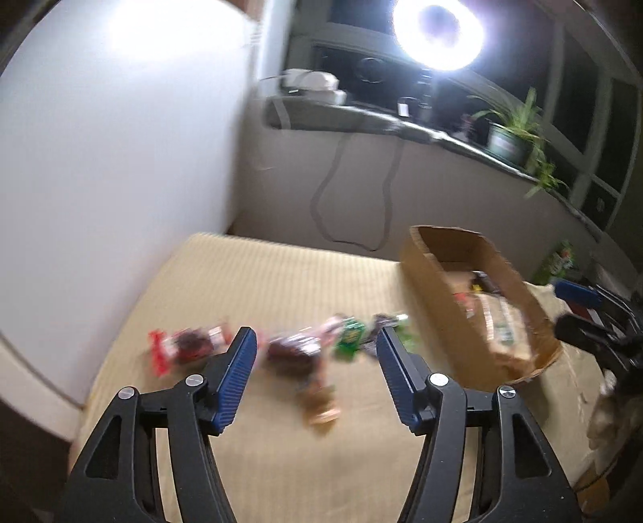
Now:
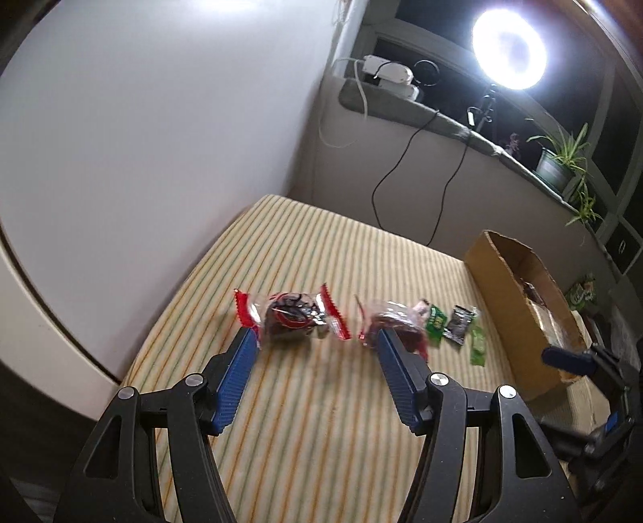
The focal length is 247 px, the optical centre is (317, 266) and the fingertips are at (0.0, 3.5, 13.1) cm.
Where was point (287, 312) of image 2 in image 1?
[188, 346]
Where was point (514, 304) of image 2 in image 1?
[446, 303]
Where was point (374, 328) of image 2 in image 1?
[268, 354]
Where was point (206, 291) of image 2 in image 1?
[136, 334]
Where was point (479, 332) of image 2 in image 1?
[408, 338]
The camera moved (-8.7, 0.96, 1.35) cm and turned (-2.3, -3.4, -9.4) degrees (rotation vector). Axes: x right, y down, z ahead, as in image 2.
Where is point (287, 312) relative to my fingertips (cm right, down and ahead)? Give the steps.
Match in image 1: (188, 346)
Lens distortion: too large to triangulate
Estimated depth ≈ 17.2 cm
Right of the camera = (x − centre x) × depth ÷ focal length = (287 − 317) × 17.2 ÷ 247 = -2.1 cm
Down from the camera = (y − centre y) × depth ÷ focal length = (312 − 266) × 17.2 ÷ 247 = 3.2 cm
From the fingertips = (right, down, depth) − fingertips = (-2.1, 3.2, 17.2) − (0.0, 3.5, 13.1) = (-2.1, -0.3, 4.1) cm
Between the fingers? no
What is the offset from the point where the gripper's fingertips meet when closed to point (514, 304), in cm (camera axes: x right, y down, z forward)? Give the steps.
Match in image 1: (446, 303)
Lens distortion: too large to triangulate
Estimated depth ≈ 23.0 cm
Right of the camera ≈ 24.2 cm
Down from the camera ≈ 4.6 cm
From the fingertips = (right, down, depth) − fingertips = (24.2, 4.6, 23.0) − (0.0, 3.5, 13.1) = (24.2, 1.1, 9.9) cm
Between the fingers? no
